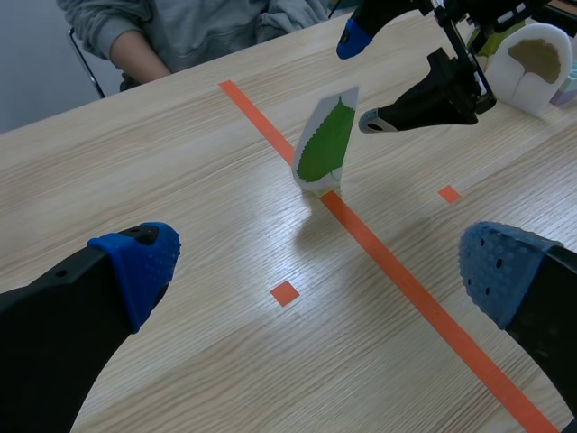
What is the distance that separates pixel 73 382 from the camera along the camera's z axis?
7.3 cm

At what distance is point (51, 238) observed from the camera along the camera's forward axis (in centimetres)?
36.6

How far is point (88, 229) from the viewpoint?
372 mm

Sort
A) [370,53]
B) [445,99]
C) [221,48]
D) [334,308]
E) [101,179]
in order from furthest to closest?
1. [221,48]
2. [370,53]
3. [101,179]
4. [334,308]
5. [445,99]

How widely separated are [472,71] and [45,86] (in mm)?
910

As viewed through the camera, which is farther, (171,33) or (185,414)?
(171,33)

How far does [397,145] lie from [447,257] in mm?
154

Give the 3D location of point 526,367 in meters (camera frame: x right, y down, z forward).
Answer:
(0.193, 0.119, 0.288)

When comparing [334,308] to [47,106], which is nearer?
[334,308]

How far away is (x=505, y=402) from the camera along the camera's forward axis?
0.275 meters

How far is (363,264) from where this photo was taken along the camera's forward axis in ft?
1.124

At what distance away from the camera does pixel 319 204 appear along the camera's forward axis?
38.3 centimetres

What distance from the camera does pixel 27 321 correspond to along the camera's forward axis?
6.2 cm

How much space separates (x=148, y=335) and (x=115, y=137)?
10.50 inches

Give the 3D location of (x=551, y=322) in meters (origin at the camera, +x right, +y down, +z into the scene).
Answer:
(0.059, 0.023, 0.080)

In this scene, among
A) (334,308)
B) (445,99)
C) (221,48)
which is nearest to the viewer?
(445,99)

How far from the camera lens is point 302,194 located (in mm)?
391

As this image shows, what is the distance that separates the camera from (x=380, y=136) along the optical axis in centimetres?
43.6

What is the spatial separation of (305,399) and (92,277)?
24.6 centimetres

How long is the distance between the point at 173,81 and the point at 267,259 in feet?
1.052

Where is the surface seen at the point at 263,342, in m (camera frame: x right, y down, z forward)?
(-0.024, 0.103, 0.305)

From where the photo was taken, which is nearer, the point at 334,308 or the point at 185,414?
the point at 185,414

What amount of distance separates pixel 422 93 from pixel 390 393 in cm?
23.0
